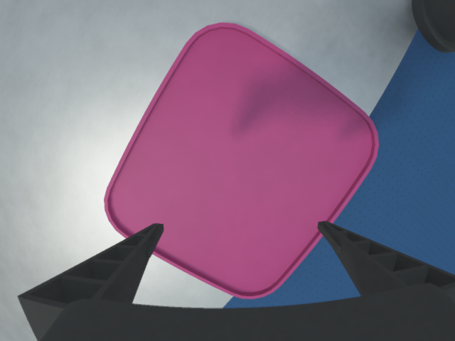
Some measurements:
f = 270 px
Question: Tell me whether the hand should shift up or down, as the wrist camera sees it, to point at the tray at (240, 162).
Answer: up

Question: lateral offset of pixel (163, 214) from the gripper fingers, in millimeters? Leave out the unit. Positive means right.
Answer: -74

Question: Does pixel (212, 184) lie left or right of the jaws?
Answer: left

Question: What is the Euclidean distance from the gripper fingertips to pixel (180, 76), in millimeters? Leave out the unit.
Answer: 159

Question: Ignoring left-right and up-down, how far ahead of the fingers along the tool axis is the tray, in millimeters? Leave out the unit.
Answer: 114

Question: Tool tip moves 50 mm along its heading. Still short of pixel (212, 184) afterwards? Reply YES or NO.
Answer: YES

